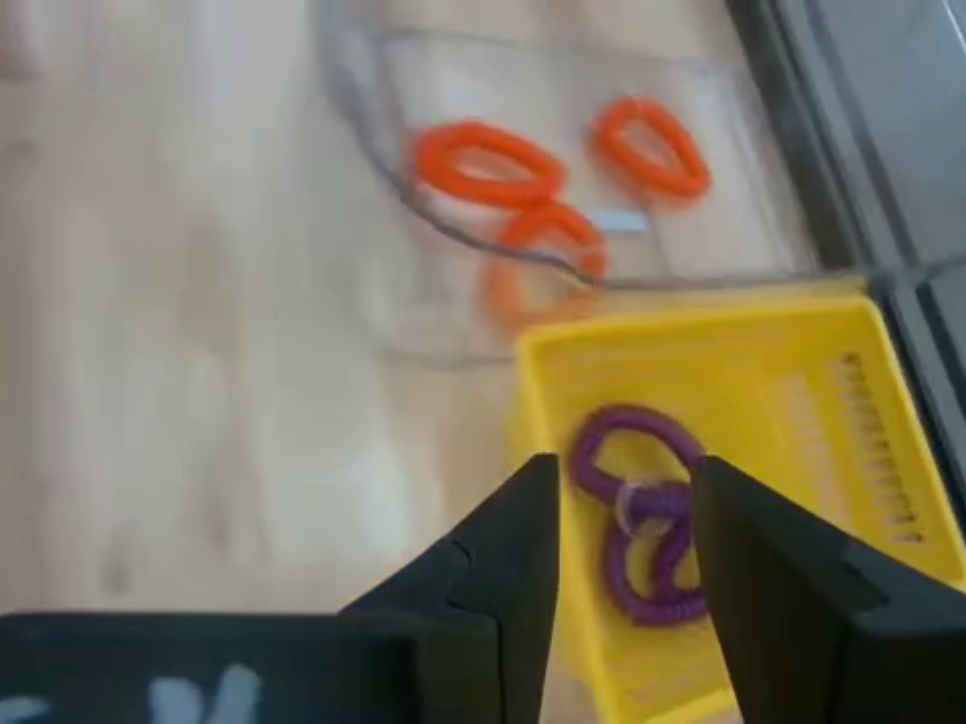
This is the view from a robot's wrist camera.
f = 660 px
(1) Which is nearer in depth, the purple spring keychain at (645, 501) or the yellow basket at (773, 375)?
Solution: purple spring keychain
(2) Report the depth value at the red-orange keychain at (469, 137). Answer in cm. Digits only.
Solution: 24.6
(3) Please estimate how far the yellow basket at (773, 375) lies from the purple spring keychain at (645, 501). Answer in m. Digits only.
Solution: 0.094
